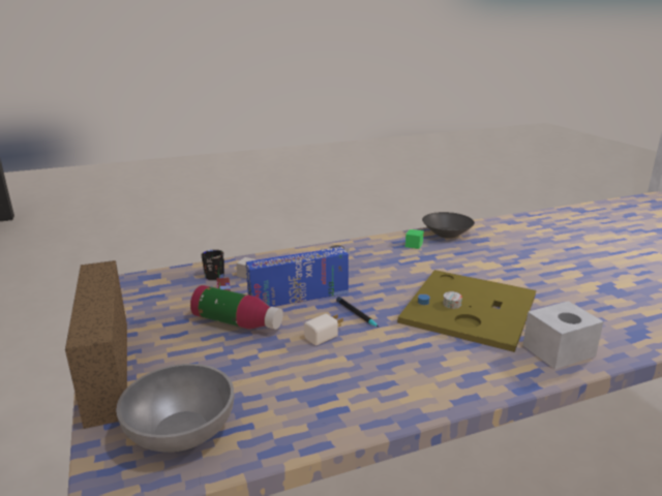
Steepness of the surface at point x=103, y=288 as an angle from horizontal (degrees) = 0 degrees
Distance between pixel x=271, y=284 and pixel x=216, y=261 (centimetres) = 14.0 cm
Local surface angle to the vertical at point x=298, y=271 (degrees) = 0 degrees
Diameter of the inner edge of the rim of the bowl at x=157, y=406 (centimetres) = 11.8 cm
